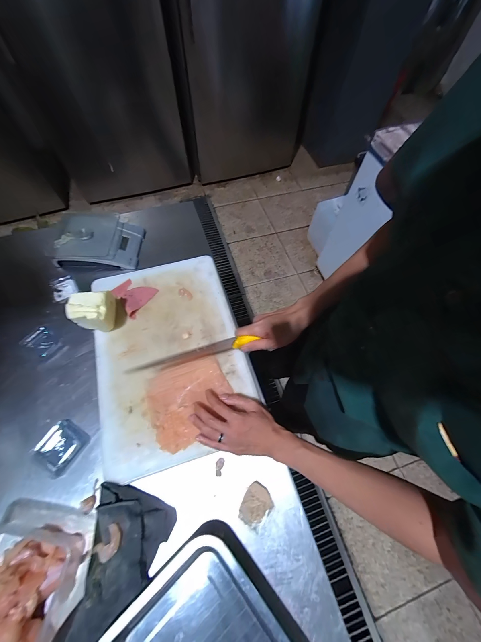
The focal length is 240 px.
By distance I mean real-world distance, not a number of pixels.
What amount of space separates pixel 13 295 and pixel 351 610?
1.603 metres

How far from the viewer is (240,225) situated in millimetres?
1928

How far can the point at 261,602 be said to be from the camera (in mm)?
333

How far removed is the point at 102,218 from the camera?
63.6 cm

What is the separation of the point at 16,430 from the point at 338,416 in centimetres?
57.8

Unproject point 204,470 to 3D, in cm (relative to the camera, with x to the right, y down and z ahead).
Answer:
(-6.5, 26.9, 43.6)

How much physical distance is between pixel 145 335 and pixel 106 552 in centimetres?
35.8

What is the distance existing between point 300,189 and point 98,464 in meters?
2.339

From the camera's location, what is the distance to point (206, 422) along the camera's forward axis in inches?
16.48

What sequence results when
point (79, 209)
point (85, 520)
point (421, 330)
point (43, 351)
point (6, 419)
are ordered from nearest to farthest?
point (421, 330), point (85, 520), point (6, 419), point (43, 351), point (79, 209)

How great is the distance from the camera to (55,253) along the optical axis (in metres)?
0.578

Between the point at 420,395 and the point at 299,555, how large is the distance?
366mm

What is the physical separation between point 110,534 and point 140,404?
191 millimetres

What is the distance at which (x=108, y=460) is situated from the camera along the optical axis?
42.8 cm

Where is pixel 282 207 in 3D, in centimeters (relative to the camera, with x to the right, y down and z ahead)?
(35.5, -95.4, 203.1)

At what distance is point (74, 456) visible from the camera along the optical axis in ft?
1.424

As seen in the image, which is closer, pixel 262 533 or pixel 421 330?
pixel 421 330

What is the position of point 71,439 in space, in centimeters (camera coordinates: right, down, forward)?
(-31.1, 21.7, 44.6)

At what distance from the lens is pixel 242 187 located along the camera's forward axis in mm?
2111

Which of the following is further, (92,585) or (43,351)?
(43,351)

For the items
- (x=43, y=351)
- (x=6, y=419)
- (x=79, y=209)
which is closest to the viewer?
(x=6, y=419)

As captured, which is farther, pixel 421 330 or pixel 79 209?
pixel 79 209

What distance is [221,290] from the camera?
0.594 meters
